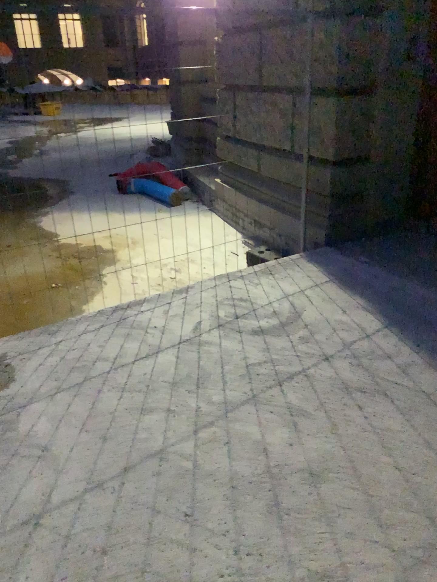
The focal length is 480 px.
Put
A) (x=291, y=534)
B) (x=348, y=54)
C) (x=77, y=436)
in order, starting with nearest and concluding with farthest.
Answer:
1. (x=291, y=534)
2. (x=77, y=436)
3. (x=348, y=54)

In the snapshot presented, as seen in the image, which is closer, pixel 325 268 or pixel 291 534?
pixel 291 534

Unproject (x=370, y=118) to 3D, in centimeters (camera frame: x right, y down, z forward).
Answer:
(117, -127, 367)

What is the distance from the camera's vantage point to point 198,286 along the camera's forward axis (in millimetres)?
3361

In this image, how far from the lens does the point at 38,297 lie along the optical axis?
12.5ft

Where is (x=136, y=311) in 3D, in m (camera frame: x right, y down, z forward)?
(-0.51, 0.17, 3.06)

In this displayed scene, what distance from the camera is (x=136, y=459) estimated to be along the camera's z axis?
194 cm

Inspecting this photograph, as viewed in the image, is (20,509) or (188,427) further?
(188,427)

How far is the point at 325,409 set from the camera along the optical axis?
214 centimetres

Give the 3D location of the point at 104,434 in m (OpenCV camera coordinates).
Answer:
(-0.48, 0.64, 2.08)

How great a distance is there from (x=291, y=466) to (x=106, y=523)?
0.70m

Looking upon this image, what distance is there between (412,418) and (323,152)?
7.58 feet

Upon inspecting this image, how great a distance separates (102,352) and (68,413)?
516 millimetres

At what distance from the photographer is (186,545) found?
5.22 feet

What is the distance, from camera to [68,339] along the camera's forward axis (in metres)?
2.82

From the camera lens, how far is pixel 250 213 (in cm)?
362

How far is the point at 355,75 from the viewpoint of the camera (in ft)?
11.5

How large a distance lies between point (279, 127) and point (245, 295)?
1594 mm

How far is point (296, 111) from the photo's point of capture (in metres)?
3.62

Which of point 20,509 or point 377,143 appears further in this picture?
point 377,143

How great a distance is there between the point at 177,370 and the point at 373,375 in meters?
0.97

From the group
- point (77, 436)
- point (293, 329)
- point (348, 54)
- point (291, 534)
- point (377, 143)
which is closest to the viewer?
point (291, 534)

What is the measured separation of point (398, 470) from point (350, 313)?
3.97 ft
